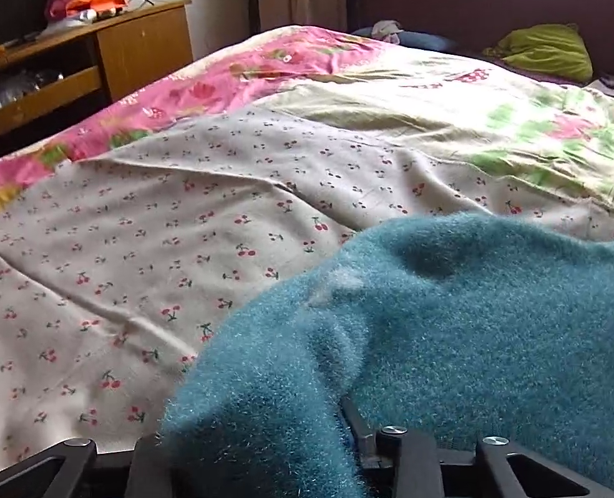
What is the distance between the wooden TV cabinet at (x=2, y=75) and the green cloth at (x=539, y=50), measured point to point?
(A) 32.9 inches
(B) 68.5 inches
B
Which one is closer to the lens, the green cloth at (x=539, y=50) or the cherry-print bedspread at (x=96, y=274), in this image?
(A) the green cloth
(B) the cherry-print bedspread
B
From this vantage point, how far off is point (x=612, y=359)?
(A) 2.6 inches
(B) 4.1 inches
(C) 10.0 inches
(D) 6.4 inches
D
